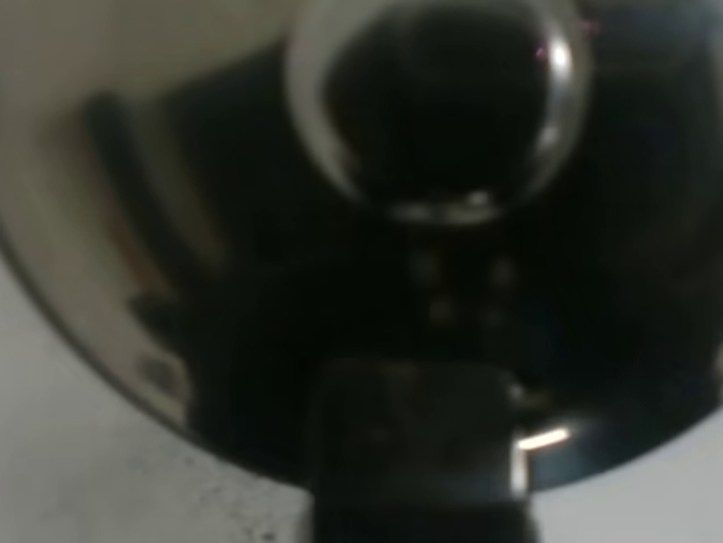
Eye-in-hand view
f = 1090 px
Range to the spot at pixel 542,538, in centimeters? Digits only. 18.6
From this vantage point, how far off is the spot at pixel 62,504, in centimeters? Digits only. 18.9
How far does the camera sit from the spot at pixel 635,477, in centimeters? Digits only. 18.2
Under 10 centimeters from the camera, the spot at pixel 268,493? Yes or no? no
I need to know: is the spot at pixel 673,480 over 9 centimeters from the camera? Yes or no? yes
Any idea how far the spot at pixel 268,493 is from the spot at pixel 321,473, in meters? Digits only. 0.104
